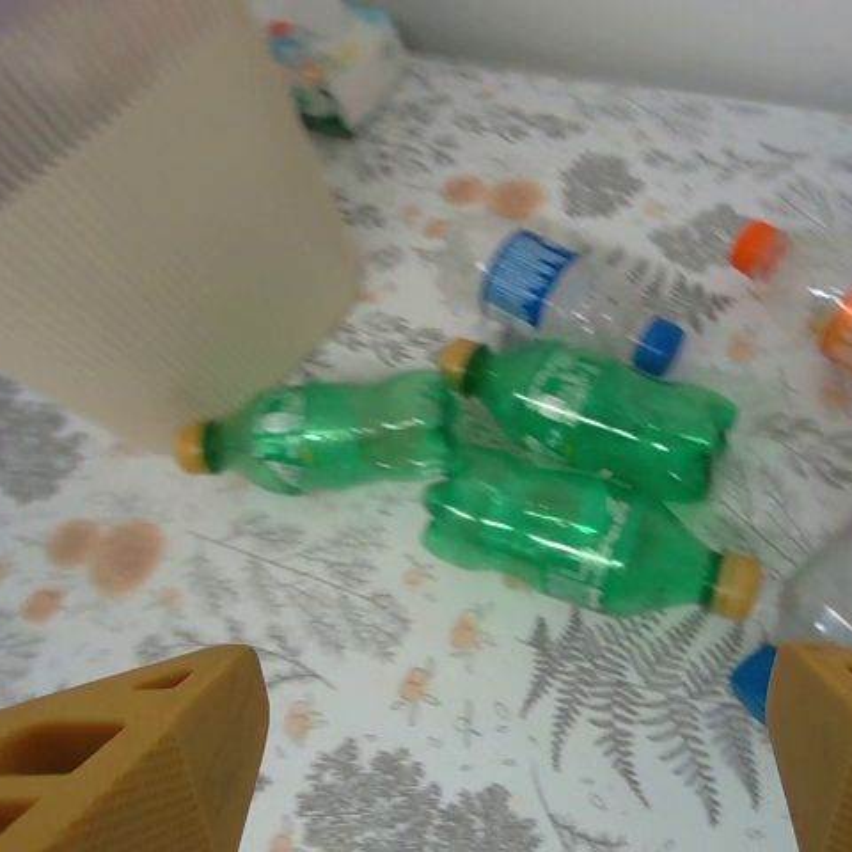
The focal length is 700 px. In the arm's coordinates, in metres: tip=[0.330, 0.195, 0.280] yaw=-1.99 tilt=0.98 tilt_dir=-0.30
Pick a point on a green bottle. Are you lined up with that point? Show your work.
Green bottle: pixel (565, 531)
Where the gripper would land, going straight down: (618, 773)
Gap right in the picture: about -0.013 m
Gap up in the picture: about 0.096 m
Picture right, in the arm's axes = (cos(yaw), sin(yaw)) = (cos(-1.99), sin(-1.99)) = (-0.407, -0.913)
Picture up, in the arm's axes = (-sin(yaw), cos(yaw)) = (0.913, -0.407)
Move = gap right * picture right + gap up * picture up = -0.013 * (-0.407, -0.913) + 0.096 * (0.913, -0.407) = (0.093, -0.027) m
Goal = tip + move = (0.330, 0.195) + (0.093, -0.027) = (0.423, 0.168) m
Length of the move = sqrt(0.093^2 + (-0.027)^2) = 0.097 m
Lined up (within 0.02 m)? 0.097 >= 0.02, so no
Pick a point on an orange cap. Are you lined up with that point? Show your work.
Orange cap: pixel (762, 244)
Where the gripper would land, going straight down: (618, 773)
Gap right in the picture: about 0.102 m
Gap up in the picture: about 0.259 m
Picture right, in the arm's axes = (cos(yaw), sin(yaw)) = (cos(-1.99), sin(-1.99)) = (-0.407, -0.913)
Picture up, in the arm's axes = (-sin(yaw), cos(yaw)) = (0.913, -0.407)
Move = gap right * picture right + gap up * picture up = 0.102 * (-0.407, -0.913) + 0.259 * (0.913, -0.407) = (0.195, -0.199) m
Goal = tip + move = (0.330, 0.195) + (0.195, -0.199) = (0.525, -0.004) m
Length of the move = sqrt(0.195^2 + (-0.199)^2) = 0.279 m
Lined up (within 0.02 m)? 0.279 >= 0.02, so no
